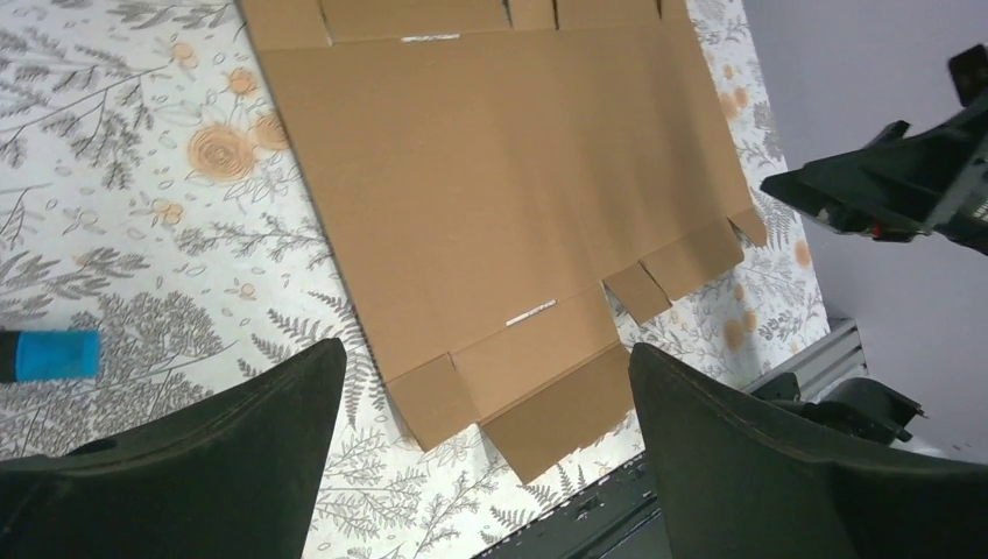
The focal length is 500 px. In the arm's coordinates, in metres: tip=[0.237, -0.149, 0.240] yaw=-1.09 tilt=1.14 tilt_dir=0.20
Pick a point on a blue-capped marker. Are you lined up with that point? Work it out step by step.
Blue-capped marker: at (42, 355)
Going straight down, the gripper lands at: (316, 364)
Gap right in the image ≈ -0.143 m
Gap up in the image ≈ 0.001 m
Image right, in the arm's axes = (cos(yaw), sin(yaw)) = (cos(-1.09), sin(-1.09)) = (0.462, -0.887)
Image up, in the arm's axes = (-sin(yaw), cos(yaw)) = (0.887, 0.462)
Move = gap right × image right + gap up × image up = -0.143 × (0.462, -0.887) + 0.001 × (0.887, 0.462) = (-0.065, 0.127) m
New position = tip + move = (0.237, -0.149) + (-0.065, 0.127) = (0.172, -0.022) m
Length of the move = √((-0.065)² + 0.127²) = 0.143 m
Lined up (within 0.02 m)? 0.143 ≥ 0.02, so no
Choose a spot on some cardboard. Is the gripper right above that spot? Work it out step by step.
Cardboard: at (509, 133)
Going straight down, the gripper lands at: (316, 364)
Gap right in the image ≈ 0.156 m
Gap up in the image ≈ 0.215 m
Image right, in the arm's axes = (cos(yaw), sin(yaw)) = (cos(-1.09), sin(-1.09)) = (0.462, -0.887)
Image up, in the arm's axes = (-sin(yaw), cos(yaw)) = (0.887, 0.462)
Move = gap right × image right + gap up × image up = 0.156 × (0.462, -0.887) + 0.215 × (0.887, 0.462) = (0.263, -0.039) m
New position = tip + move = (0.237, -0.149) + (0.263, -0.039) = (0.500, -0.188) m
Length of the move = √(0.263² + (-0.039)²) = 0.266 m
Lined up (within 0.02 m)? 0.266 ≥ 0.02, so no
